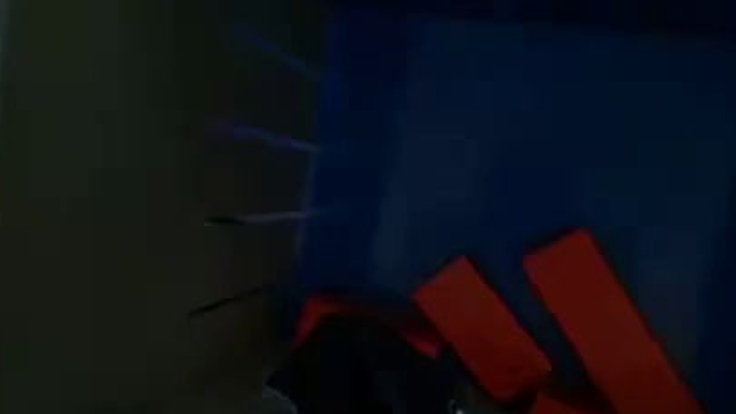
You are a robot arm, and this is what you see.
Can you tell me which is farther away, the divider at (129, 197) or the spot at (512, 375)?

The spot at (512, 375).

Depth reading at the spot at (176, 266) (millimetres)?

~171 millimeters.

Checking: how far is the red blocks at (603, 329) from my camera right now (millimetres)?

~247 millimeters.

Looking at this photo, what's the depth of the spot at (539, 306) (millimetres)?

~261 millimeters.

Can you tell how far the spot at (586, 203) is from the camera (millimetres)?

~260 millimeters.

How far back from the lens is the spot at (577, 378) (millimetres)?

~256 millimeters.

